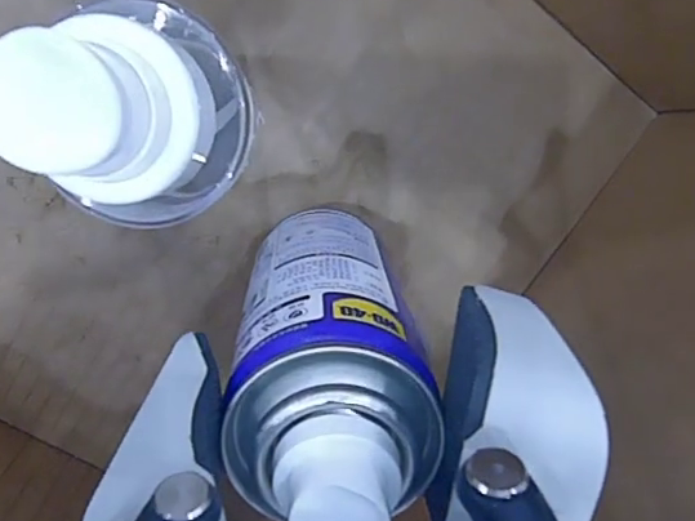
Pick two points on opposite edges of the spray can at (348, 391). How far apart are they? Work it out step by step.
Real span ~ 3.6 cm
Edges: (234, 369), (440, 409)
Apparent span = sqrt((440 - 234)**2 + (409 - 369)**2) = 210 px
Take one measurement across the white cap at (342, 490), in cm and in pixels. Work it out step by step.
Real span ~ 1.9 cm
Edges: (274, 490), (401, 490)
Apparent span = 401 - 274 = 127 px
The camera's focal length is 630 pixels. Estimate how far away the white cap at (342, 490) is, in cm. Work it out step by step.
Depth = focal length * real span / apparent span = 630 * 1.9 / 127 = 9.4 cm
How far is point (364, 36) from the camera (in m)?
0.205
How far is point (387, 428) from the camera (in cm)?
10.0
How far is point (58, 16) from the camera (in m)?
0.191
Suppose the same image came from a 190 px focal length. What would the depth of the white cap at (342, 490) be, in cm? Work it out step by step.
Depth = focal length * real span / apparent span = 190 * 1.9 / 127 = 2.8 cm
